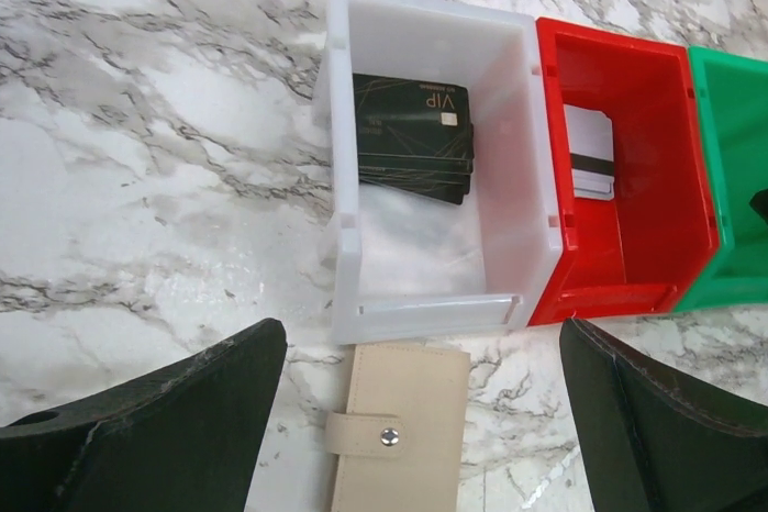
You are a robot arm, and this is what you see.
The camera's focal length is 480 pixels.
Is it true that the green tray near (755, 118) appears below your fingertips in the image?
No.
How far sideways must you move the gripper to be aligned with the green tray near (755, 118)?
Maybe 24.8 centimeters to the right.
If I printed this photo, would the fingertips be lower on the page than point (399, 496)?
No.
